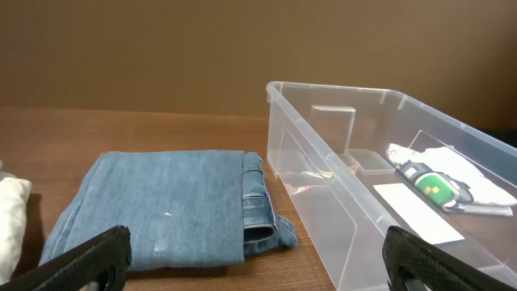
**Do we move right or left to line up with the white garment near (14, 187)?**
From what I can see, left.

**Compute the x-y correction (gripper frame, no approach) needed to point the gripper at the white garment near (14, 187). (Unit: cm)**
Move 27.9 cm to the left and 10.0 cm down.

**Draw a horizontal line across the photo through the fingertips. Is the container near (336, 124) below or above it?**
In the photo, the container near (336, 124) is above the fingertips.

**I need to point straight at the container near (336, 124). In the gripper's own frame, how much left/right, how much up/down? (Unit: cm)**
The in-plane displacement from the gripper axis to the container near (336, 124) amounts to 14.4 cm to the right and 10.7 cm down.

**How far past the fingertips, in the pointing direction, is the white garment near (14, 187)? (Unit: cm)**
Something like 17.4 cm.

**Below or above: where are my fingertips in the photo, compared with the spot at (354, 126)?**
The fingertips appear below the spot at (354, 126) in the photo.

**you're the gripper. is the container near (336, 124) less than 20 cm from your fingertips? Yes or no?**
No

